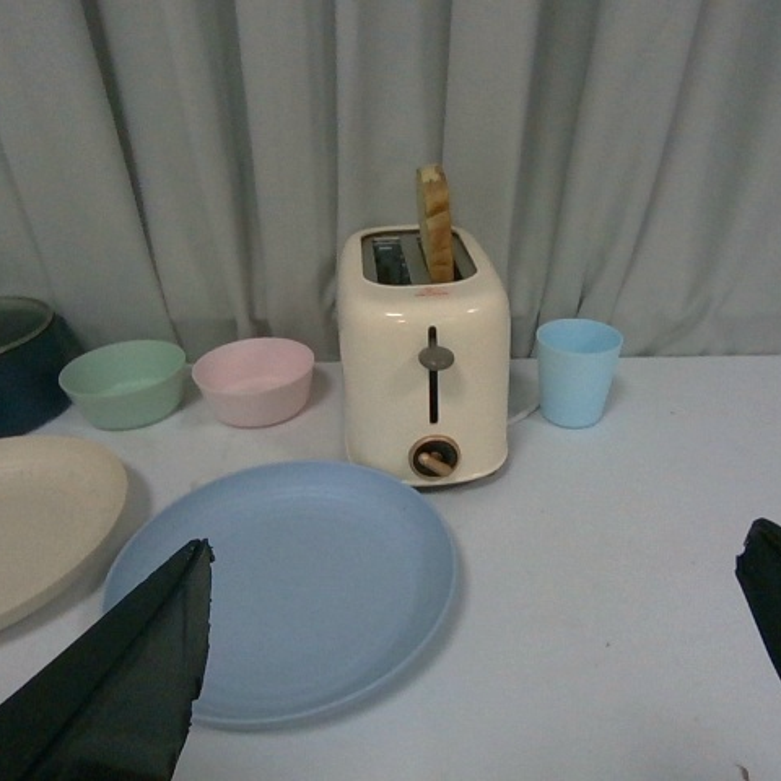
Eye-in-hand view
Of the toaster at (423, 345) and the pale blue cup at (589, 365), which is smaller once you account for perspective?
=> the pale blue cup
To reach the blue plate at (337, 562), does the pale blue cup at (589, 365) need to go left or right, judging by the image?
=> left
How must the toaster at (423, 345) translate in the camera frame (left/right, up/down, forward/back) to arrive where the blue plate at (337, 562) is? Measure in cm.
=> 6.0 cm left; 15.2 cm down; 0.1 cm forward
With the blue plate at (337, 562) as the reference, is the pale blue cup at (589, 365) down or up on screen?
=> up
